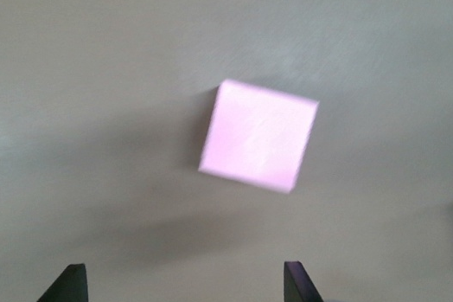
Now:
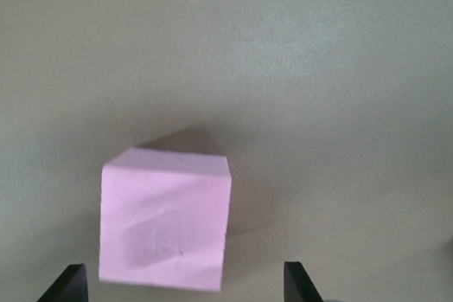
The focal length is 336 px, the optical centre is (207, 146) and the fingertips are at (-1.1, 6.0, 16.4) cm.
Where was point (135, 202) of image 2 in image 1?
[240, 112]
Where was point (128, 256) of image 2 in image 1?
[227, 152]
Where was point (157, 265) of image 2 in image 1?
[248, 163]
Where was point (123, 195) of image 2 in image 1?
[232, 106]
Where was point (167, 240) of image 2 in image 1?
[259, 145]
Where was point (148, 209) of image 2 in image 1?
[249, 119]
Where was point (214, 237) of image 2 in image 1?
[295, 149]
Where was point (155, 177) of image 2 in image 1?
[258, 97]
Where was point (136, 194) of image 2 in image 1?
[242, 106]
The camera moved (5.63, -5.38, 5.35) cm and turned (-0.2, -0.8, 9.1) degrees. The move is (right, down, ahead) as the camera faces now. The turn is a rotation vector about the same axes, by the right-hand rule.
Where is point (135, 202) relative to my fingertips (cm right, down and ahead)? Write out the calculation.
Same point in image 1: (240, 112)
Lens distortion: small
Corrected for the turn = (240, 112) rotated by (0.2, 0.8, -9.1) degrees = (239, 106)
Parallax in x = 239 − 135 = 104 px
Pixels from centre = 239 − 207 = 32 px
Depth = (focal length × move right − pixels from centre × move ahead) ÷ parallax = (336 × 5.63 − 32 × 5.35) ÷ 104 = (1891.68 − 171.2) ÷ 104 = 1720.48 ÷ 104 = 16.5 cm
Right of the camera = (x − centre x) × depth ÷ focal length = (135 − 207) × 16.5 ÷ 336 = -3.5 cm
Down from the camera = (y − centre y) × depth ÷ focal length = (202 − 146) × 16.5 ÷ 336 = 2.8 cm
From the fingertips = (right, down, depth) − fingertips = (-3.5, 2.8, 16.5) − (-1.1, 6.0, 16.4) = (-2.4, -3.2, 0.1) cm
Would closing now pinch that exact spot? no
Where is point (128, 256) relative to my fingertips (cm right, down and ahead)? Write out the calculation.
Same point in image 1: (227, 152)
Lens distortion: small
Corrected for the turn = (227, 152) rotated by (0.2, 0.8, -9.1) degrees = (232, 147)
Parallax in y = 147 − 256 = -109 px
Pixels from centre = 147 − 146 = 1 px
Depth = (focal length × move down − pixels from centre × move ahead) ÷ parallax = (336 × (-5.38) − 1 × 5.35) ÷ (-109) = (-1807.68 − 5.35) ÷ (-109) = -1813.03 ÷ (-109) = 16.6 cm
Right of the camera = (x − centre x) × depth ÷ focal length = (128 − 207) × 16.6 ÷ 336 = -3.9 cm
Down from the camera = (y − centre y) × depth ÷ focal length = (256 − 146) × 16.6 ÷ 336 = 5.4 cm
From the fingertips = (right, down, depth) − fingertips = (-3.9, 5.4, 16.6) − (-1.1, 6.0, 16.4) = (-2.8, -0.6, 0.2) cm
Would closing now pinch that exact spot? maybe
